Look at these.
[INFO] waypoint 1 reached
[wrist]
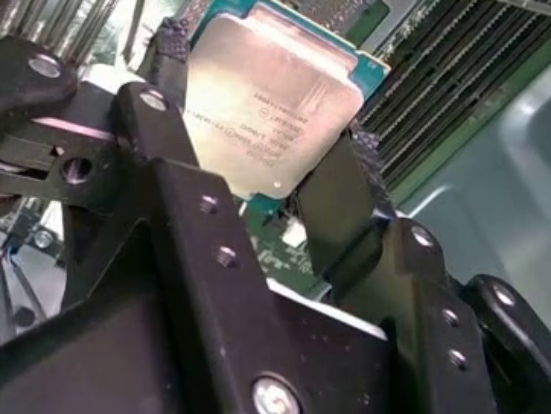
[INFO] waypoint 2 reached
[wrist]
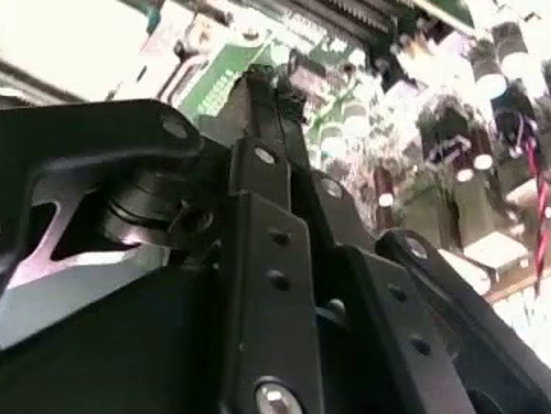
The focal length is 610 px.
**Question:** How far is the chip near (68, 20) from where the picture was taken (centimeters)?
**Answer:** 16.7

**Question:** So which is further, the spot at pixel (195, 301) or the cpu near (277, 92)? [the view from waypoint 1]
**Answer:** cpu near (277, 92)

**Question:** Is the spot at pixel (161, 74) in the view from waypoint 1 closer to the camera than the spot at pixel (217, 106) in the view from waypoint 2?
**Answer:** Yes.

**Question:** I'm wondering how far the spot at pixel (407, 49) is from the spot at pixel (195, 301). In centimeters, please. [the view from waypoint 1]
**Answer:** 16.1

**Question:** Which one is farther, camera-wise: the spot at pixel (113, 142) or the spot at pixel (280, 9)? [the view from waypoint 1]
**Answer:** spot at pixel (280, 9)

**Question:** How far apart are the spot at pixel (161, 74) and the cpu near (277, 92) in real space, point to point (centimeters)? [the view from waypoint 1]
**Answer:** 3.0

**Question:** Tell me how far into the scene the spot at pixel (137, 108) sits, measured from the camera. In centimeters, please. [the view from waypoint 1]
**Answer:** 10.3

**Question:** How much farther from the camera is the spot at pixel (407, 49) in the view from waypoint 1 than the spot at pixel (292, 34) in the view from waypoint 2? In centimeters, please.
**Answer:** 3.0

